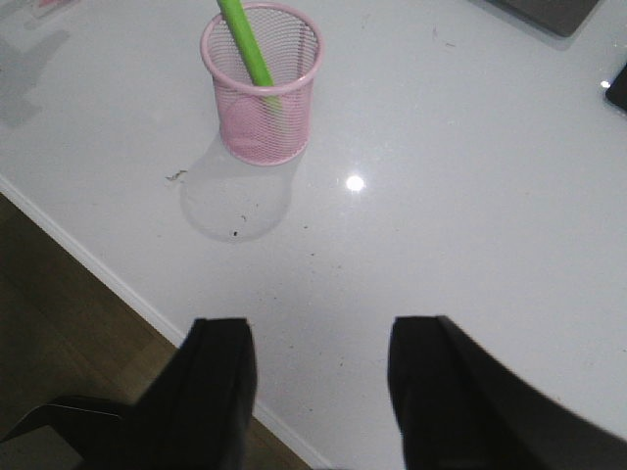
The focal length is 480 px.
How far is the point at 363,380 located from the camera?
35.0 cm

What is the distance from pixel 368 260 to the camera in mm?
392

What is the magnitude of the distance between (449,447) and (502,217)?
0.374 m

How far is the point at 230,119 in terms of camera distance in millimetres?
383

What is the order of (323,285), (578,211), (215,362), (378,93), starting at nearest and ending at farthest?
(215,362), (323,285), (578,211), (378,93)

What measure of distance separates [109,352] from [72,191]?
0.816 meters

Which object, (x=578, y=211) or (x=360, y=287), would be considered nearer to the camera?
(x=360, y=287)

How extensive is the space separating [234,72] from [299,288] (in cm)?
18.5

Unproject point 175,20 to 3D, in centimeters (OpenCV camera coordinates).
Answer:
(-13.7, -20.8, 49.7)

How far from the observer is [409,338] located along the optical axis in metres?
0.104

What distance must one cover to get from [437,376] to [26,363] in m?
1.222

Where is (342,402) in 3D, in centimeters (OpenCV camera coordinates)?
(2.3, 12.7, 34.2)

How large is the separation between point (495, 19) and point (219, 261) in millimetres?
400

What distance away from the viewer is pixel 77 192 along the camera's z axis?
0.402m

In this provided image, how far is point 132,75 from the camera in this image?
46.1 cm

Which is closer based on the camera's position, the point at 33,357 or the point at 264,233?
the point at 264,233

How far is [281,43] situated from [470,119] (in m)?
0.196

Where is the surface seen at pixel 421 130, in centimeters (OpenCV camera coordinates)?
(10.5, -8.7, 45.4)

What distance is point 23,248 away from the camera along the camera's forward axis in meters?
1.202

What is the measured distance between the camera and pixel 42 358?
1.091m

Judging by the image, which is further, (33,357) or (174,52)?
(33,357)

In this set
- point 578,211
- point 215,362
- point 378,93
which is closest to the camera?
point 215,362

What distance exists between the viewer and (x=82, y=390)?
1067mm
